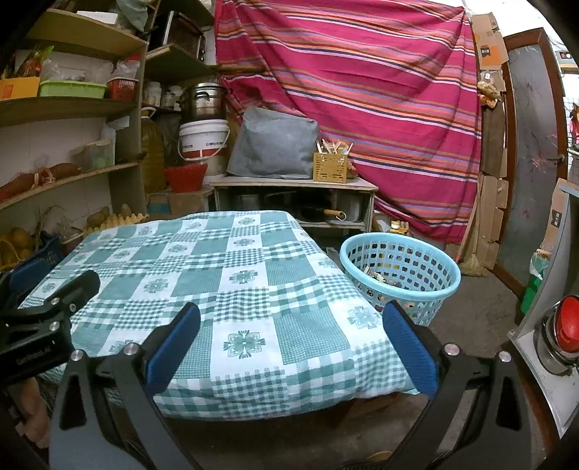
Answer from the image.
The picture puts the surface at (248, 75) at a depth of 43.8 in.
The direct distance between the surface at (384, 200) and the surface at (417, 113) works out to 25.0 in.
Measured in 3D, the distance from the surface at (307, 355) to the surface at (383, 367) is 3.9 in.
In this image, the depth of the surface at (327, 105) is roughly 43.6 in.
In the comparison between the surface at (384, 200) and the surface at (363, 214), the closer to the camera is the surface at (363, 214).
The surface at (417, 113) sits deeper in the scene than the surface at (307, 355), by 33.8 in.
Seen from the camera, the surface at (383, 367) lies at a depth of 8.7 in.
